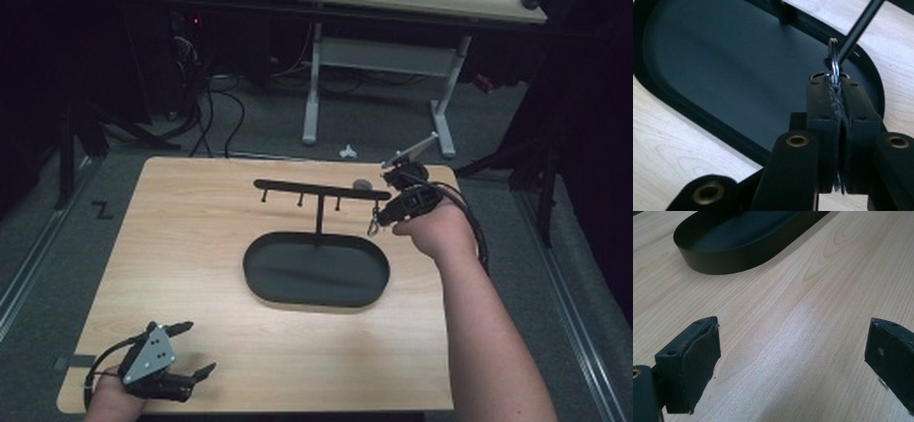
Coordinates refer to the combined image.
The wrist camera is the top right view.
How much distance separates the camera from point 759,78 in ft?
0.996

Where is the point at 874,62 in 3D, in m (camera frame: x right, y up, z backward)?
(0.110, 0.047, -0.280)

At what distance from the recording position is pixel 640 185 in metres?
0.326

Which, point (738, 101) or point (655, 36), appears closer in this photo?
point (738, 101)

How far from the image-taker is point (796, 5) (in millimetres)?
302

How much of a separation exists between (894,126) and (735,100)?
6.89 inches

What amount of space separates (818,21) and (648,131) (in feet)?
0.751

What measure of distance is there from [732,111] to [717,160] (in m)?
0.056

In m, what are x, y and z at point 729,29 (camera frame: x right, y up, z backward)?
(-0.050, 0.089, -0.316)

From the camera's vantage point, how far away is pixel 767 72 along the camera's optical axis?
302 mm

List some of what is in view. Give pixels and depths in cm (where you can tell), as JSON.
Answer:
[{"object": "key ring", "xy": [833, 63]}, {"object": "end peg", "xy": [862, 21], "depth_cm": 10.2}]

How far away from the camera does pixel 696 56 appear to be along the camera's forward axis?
1.055ft

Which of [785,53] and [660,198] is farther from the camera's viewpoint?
[660,198]

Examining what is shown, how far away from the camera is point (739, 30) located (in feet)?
1.028

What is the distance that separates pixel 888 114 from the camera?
0.273 m

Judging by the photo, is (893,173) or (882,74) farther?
(882,74)

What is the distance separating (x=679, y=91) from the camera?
0.322 meters

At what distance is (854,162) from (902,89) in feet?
0.744
